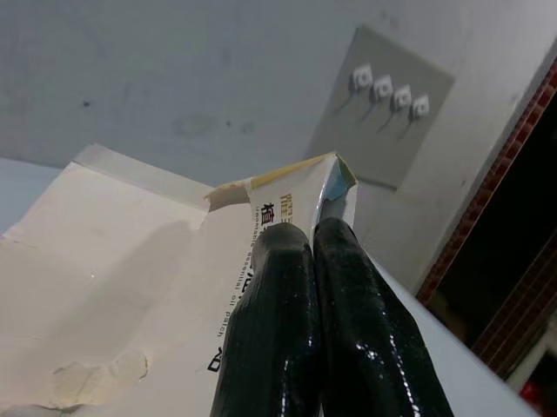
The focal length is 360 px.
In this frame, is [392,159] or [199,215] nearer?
[199,215]

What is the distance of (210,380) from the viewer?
101 millimetres

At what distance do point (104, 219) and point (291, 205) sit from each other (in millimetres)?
113

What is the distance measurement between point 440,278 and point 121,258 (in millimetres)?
1152

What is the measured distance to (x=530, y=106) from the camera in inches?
37.58

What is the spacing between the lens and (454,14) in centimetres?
80.3

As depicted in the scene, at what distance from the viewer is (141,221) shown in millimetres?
180

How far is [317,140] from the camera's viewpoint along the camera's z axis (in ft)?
2.572

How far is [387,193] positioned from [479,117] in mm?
330

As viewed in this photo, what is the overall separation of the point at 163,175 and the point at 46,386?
105 mm

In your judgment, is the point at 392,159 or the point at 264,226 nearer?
the point at 264,226

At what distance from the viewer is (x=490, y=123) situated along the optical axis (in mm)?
971

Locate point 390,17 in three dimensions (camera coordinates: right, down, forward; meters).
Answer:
(0.239, -0.401, 0.739)

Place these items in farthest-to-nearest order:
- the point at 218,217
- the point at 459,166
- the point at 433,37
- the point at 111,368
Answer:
the point at 459,166
the point at 433,37
the point at 218,217
the point at 111,368

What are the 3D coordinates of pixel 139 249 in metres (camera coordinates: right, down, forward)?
(-0.067, 0.020, 0.171)

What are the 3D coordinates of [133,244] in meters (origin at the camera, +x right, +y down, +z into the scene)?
(-0.070, 0.018, 0.173)

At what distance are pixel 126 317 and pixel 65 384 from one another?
0.031 meters

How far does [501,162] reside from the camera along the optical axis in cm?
100.1

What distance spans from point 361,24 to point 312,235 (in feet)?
2.425

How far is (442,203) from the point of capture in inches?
40.85

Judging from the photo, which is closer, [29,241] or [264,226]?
[264,226]

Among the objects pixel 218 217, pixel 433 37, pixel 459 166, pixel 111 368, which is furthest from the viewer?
pixel 459 166

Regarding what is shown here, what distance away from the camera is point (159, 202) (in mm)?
183
